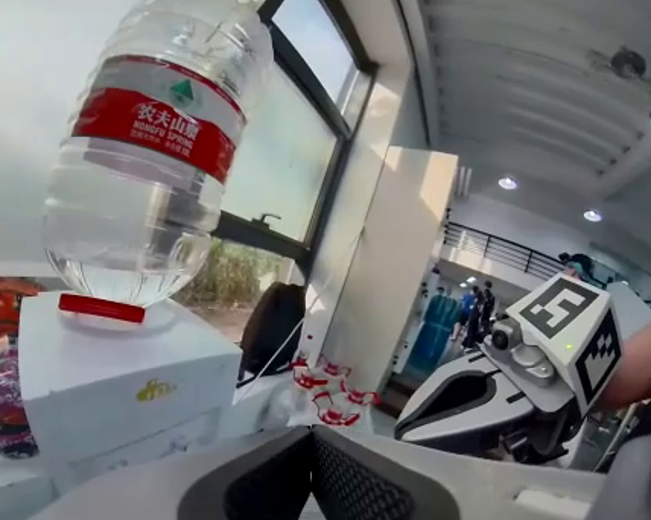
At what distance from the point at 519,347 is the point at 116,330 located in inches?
17.67

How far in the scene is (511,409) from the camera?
11.8 centimetres

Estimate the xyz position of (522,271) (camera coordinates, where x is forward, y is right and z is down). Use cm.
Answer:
(565.2, 572.7, 8.2)

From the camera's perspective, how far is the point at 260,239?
115.4 centimetres

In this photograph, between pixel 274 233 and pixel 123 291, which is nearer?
pixel 123 291

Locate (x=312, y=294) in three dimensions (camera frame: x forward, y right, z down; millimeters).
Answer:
(1477, -84, 221)

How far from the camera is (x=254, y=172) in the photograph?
1027 millimetres

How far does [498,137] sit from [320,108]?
83.28 inches

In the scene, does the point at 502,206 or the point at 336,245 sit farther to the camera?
the point at 502,206

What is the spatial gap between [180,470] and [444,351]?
325.4 centimetres

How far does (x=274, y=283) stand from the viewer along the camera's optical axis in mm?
1180

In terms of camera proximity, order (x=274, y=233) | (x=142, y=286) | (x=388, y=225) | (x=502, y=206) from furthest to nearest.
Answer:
(x=502, y=206) > (x=388, y=225) > (x=274, y=233) > (x=142, y=286)

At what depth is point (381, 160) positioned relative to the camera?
56.93 inches

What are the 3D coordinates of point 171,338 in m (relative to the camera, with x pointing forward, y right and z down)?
(0.275, -0.223, 0.105)

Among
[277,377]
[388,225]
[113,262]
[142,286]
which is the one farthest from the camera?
[388,225]

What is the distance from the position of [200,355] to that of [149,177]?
0.230 meters

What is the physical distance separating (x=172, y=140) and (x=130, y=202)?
8.1 centimetres

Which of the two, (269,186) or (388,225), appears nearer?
(269,186)

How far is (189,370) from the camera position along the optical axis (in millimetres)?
246

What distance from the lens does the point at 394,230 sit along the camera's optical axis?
1330 mm

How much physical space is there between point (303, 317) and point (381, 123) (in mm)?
1364

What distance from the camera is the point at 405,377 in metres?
2.009

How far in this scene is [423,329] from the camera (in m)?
2.826
